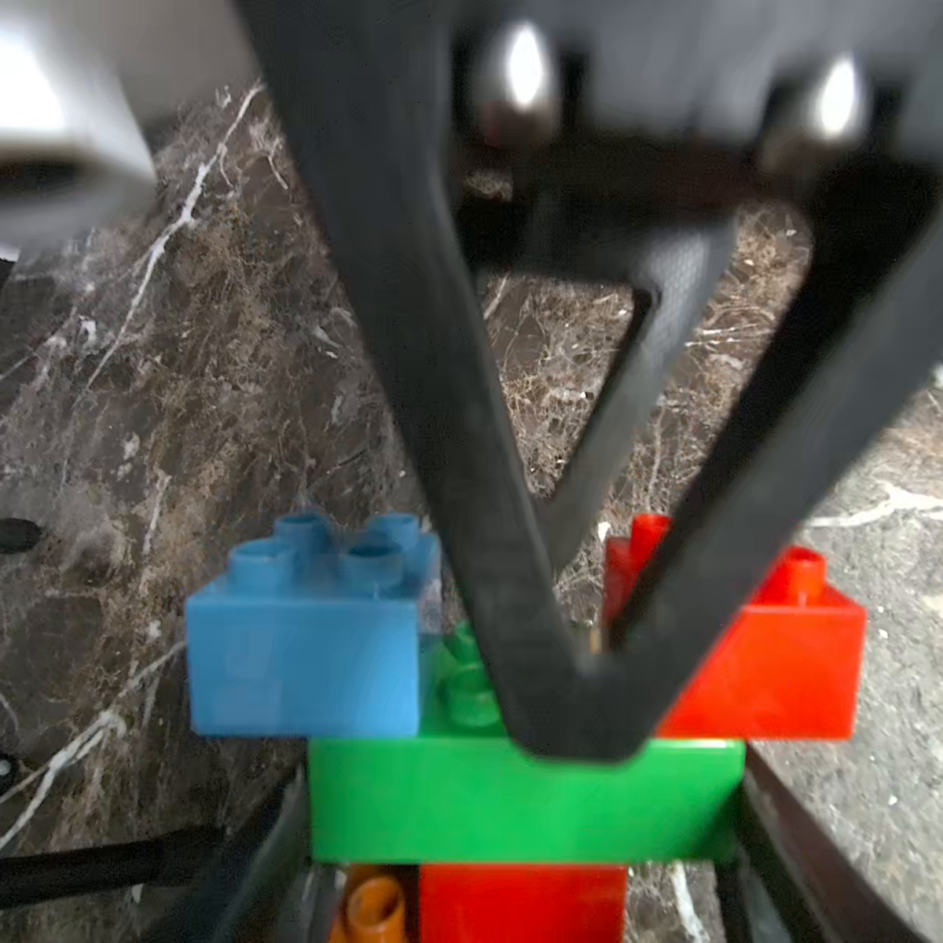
Looking through the wrist camera, do I go up or down to face the blue brick seen at (302, 630) head-on? Answer in JSON.
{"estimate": "up"}
What direction, left or right, puts the gripper in line with the blue brick seen at (302, 630)? Answer in JSON.
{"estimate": "left"}
Along the viewing direction, how far away is the green brick seen at (449, 794)? Give it in m. Answer in JSON.
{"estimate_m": 0.076}
